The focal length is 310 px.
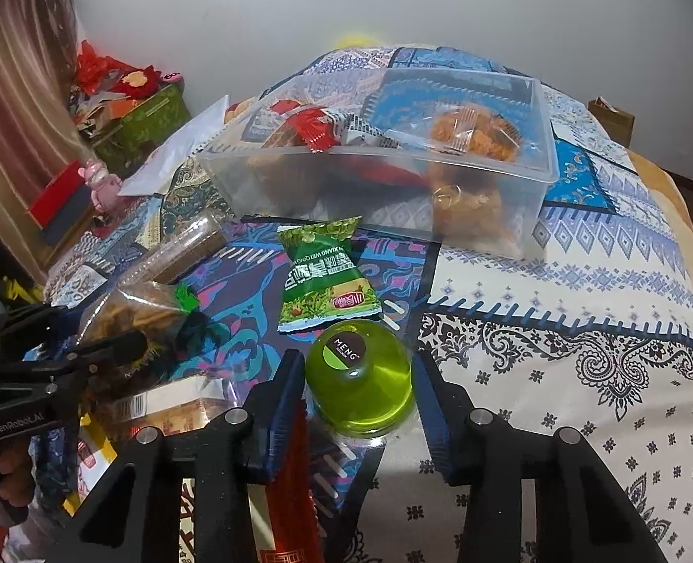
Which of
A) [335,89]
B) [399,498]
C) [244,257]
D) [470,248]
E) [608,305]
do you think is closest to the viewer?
[399,498]

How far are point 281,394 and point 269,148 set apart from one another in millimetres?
162

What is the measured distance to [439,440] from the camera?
72 mm

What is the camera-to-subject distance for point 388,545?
0.264ft

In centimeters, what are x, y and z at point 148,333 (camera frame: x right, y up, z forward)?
(-11.3, -2.9, 14.7)

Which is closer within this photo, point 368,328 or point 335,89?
point 368,328

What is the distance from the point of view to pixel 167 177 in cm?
72.8

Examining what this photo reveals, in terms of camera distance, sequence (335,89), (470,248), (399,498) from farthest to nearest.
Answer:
(335,89), (470,248), (399,498)

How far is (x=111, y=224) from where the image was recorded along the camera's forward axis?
73.9 cm

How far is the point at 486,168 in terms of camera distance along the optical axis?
13.2cm

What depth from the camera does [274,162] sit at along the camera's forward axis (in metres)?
0.191

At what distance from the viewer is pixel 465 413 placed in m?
0.076

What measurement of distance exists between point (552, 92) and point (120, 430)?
63.6cm

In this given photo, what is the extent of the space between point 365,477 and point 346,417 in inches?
1.08

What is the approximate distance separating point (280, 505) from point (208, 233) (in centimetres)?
20.7

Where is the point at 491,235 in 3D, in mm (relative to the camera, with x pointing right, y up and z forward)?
(87, 28, 170)

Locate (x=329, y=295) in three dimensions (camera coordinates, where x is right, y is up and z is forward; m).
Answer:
(-0.009, -0.008, 0.168)

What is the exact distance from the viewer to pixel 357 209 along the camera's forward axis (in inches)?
7.99

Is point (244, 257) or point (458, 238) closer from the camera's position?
point (458, 238)

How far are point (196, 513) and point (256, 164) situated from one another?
0.207m

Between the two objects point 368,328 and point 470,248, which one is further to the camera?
point 470,248

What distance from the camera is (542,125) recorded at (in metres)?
0.142

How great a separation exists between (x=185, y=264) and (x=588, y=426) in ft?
0.923
